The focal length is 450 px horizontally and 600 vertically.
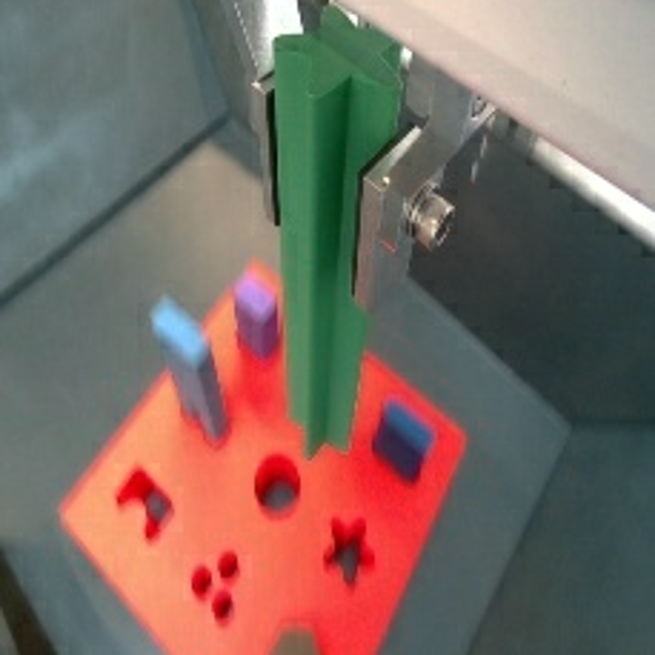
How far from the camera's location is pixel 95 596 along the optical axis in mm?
350

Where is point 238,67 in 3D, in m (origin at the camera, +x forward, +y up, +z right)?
(0.533, 0.236, -0.107)

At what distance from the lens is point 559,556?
14.10 inches

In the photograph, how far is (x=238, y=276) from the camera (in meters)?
0.488

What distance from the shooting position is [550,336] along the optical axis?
40.7cm

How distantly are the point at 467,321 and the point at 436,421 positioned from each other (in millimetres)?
124

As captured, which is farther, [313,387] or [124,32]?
[124,32]

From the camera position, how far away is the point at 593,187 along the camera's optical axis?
32.5 centimetres

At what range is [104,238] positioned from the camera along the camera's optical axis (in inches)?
19.57

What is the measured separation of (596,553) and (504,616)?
0.254ft

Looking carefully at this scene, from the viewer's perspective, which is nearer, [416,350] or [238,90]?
[416,350]

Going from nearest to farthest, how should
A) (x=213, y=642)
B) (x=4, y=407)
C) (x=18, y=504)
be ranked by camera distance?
(x=213, y=642)
(x=18, y=504)
(x=4, y=407)

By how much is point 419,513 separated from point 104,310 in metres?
0.347

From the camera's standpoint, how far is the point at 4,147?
1.455 feet

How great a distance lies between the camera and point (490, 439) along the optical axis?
1.406 ft

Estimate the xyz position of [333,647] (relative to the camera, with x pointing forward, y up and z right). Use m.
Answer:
(0.305, -0.165, 0.004)

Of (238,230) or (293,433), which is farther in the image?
(238,230)

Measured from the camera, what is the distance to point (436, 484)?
1.163 feet

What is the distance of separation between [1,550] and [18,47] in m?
0.368

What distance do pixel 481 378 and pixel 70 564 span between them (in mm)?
396

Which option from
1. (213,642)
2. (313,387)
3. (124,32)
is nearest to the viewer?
(313,387)

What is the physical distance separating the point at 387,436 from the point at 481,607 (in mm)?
142

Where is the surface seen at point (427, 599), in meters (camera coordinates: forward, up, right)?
(0.367, -0.167, 0.082)
